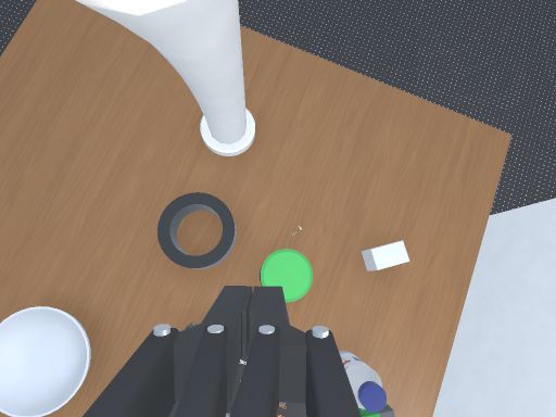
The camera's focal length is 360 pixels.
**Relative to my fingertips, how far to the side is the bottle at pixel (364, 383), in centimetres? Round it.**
Probably 11 cm to the right.

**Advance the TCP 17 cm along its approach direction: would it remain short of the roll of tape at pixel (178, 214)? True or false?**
true

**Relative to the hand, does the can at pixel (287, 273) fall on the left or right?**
Right!

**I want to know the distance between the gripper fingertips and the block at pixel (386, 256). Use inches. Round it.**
It's 16 in.

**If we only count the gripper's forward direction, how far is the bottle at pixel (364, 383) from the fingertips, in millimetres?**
252 mm in the pointing direction.

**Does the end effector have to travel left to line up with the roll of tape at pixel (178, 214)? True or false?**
true

